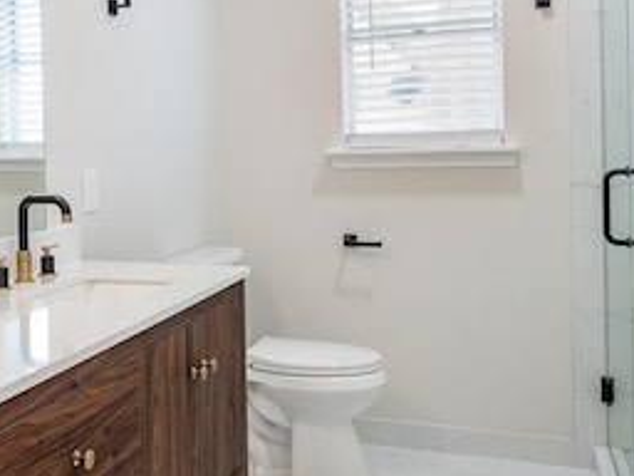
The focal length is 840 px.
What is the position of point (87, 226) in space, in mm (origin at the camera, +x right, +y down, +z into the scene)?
(-677, -32, 2415)

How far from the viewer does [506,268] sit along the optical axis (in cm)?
341

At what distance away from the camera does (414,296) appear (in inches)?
137

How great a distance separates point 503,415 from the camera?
3468 mm

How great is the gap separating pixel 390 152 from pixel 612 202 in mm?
793

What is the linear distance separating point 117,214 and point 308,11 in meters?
1.35

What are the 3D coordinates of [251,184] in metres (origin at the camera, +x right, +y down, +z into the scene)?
(-0.29, -0.23, 3.59)

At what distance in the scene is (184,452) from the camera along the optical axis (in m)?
1.81

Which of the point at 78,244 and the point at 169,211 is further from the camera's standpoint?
the point at 169,211

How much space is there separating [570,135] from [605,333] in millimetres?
734

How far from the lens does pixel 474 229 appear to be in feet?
11.2

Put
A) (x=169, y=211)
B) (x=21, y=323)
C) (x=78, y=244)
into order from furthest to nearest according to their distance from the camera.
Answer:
(x=169, y=211)
(x=78, y=244)
(x=21, y=323)

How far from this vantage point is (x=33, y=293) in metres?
1.86

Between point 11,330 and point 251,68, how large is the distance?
229 centimetres

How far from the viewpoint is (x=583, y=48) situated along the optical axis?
326 cm

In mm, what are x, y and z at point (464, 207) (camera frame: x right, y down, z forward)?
(543, -124, 3410)

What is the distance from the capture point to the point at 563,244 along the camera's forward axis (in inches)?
132

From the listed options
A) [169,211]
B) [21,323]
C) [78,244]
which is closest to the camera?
[21,323]

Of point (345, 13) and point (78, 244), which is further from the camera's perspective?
point (345, 13)

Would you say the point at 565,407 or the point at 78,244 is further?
the point at 565,407

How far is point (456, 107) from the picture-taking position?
11.1 ft

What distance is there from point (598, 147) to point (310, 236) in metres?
1.11

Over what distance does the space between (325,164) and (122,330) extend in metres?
2.13
